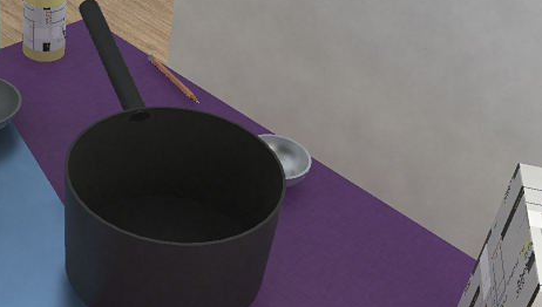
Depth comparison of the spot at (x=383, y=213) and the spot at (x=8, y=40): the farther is the spot at (x=8, y=40).
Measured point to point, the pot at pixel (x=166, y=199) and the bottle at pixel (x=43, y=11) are 30.7 centimetres apart.
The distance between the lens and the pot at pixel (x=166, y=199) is 94.8 centimetres.
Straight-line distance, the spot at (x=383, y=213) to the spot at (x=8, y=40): 157.9 centimetres.
